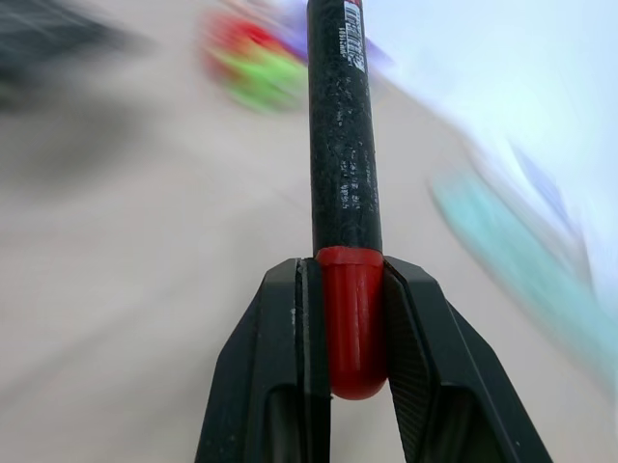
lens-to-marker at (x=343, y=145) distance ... 10 centimetres.
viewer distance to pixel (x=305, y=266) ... 9 centimetres.
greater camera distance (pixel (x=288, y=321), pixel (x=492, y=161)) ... Pixel (x=492, y=161).
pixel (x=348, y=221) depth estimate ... 9 centimetres.
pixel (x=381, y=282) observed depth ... 9 centimetres.
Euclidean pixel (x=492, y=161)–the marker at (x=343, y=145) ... 41 centimetres.
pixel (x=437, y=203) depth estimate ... 37 centimetres.
